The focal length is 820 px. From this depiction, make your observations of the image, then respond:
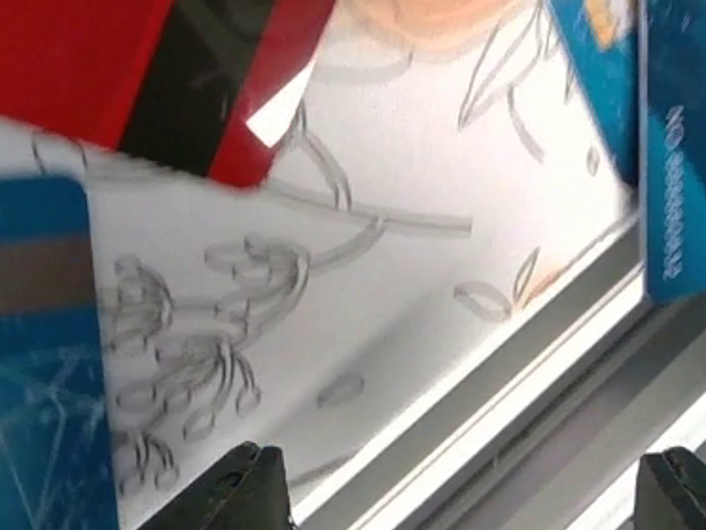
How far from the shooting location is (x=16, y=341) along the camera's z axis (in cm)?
9.8

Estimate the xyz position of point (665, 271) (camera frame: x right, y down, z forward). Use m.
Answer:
(0.051, 0.001, 0.129)

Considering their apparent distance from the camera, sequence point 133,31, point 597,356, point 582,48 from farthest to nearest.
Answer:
point 597,356 > point 582,48 > point 133,31

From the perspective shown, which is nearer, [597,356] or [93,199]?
[93,199]

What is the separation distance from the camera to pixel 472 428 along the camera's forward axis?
128 millimetres

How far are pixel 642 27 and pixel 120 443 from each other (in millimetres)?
90

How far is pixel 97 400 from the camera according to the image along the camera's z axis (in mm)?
104

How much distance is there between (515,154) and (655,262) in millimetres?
33

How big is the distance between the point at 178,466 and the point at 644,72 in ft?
0.278

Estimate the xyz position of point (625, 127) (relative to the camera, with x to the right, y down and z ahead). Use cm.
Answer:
(4.1, -2.1, 11.9)

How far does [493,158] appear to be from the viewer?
11.3 cm

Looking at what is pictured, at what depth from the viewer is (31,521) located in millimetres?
107

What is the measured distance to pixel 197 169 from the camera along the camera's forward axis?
3.89 inches

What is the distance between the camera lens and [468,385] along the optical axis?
0.125m

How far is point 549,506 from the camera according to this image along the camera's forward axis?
13.9cm

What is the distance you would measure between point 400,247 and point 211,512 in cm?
4.5

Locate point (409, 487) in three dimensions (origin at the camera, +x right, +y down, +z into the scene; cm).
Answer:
(0.9, 3.3, 12.7)

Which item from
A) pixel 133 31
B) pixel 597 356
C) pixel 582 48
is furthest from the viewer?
pixel 597 356

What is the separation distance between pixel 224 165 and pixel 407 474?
5.6 centimetres

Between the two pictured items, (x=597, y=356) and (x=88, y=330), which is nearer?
(x=88, y=330)

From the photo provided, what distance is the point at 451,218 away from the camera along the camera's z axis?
114 millimetres

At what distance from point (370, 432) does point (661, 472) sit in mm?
45
